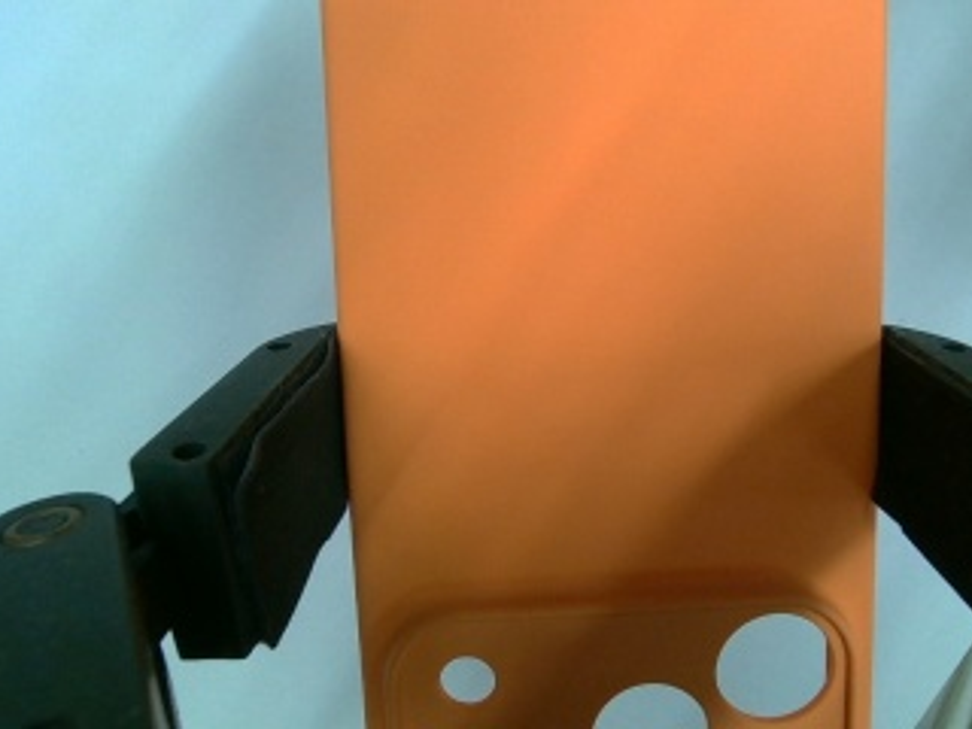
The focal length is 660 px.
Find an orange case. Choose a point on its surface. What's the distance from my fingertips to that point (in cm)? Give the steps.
Where the fingertips would meet: at (624, 408), depth ≈ 11.4 cm
Orange case: at (605, 159), depth ≈ 8.2 cm
Forward = object depth - fingertip depth = 8.2 - 11.4 = -3.2 cm
Right of the fingertips ≈ -0.5 cm
Down from the fingertips ≈ -3.3 cm
Straight-line distance = sqrt(forward^2 + right^2 + down^2) = sqrt((-3.2)^2 + (-0.5)^2 + (-3.3)^2) = 4.6 cm
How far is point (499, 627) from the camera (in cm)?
8.5
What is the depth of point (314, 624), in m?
0.16
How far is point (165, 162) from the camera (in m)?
0.15
